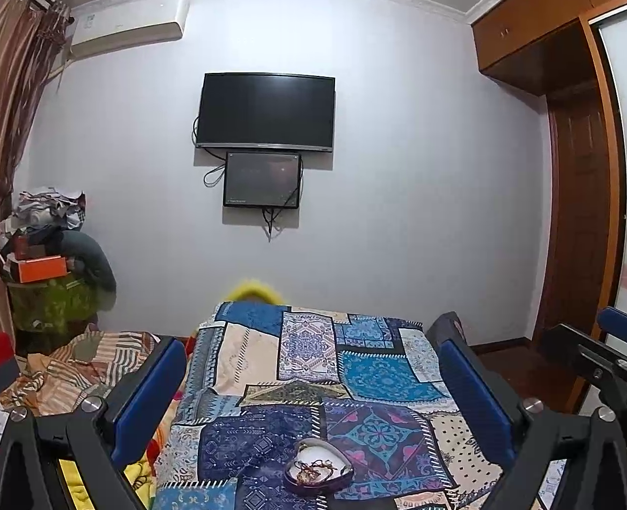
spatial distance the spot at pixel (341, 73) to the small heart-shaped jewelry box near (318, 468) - 1.81 m
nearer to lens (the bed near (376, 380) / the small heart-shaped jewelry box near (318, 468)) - The small heart-shaped jewelry box
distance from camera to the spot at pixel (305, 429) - 0.46 m
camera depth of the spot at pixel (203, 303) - 1.65 m
